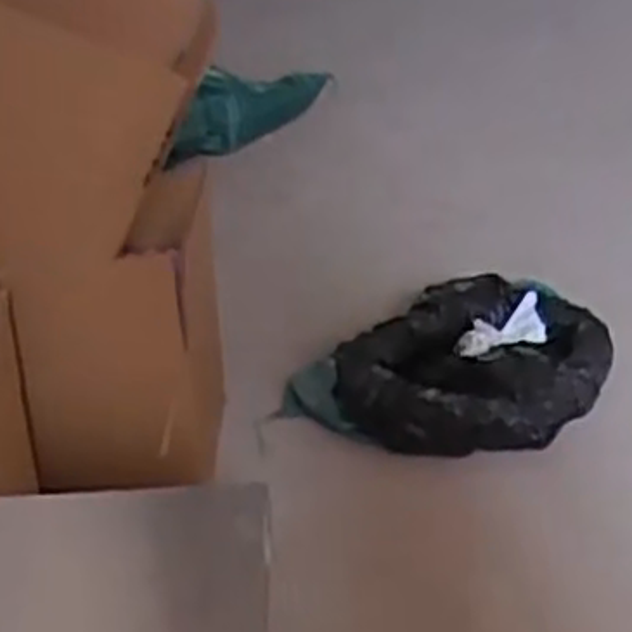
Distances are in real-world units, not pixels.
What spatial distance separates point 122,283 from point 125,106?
0.217m

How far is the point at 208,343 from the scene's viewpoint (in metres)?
1.440

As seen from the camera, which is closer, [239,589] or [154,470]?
[239,589]

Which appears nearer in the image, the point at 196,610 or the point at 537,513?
the point at 196,610

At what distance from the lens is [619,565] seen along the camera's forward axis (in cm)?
150.2

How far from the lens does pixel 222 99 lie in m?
2.795

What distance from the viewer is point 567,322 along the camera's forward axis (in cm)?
178.9

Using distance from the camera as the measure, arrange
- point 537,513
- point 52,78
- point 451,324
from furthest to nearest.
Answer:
1. point 451,324
2. point 537,513
3. point 52,78

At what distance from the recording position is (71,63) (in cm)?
117.5

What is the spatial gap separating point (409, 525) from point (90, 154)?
2.074 feet

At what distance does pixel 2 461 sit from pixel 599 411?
78.8 centimetres

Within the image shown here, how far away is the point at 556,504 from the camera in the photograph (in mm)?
1531

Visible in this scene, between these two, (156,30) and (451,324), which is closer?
(156,30)

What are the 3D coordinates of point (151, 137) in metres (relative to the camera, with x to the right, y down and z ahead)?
(-0.182, -0.198, 1.265)

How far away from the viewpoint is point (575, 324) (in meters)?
1.768

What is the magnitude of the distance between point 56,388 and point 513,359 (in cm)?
67.3

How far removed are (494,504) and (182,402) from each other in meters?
0.440

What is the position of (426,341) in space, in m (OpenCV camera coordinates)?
(0.169, 0.039, 1.748)

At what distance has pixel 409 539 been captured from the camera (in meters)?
1.503

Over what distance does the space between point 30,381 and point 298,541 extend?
1.319ft

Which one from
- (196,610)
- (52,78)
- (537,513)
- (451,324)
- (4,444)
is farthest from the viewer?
(451,324)

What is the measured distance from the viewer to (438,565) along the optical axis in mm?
1477

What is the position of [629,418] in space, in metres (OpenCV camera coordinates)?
(0.430, 0.140, 1.572)
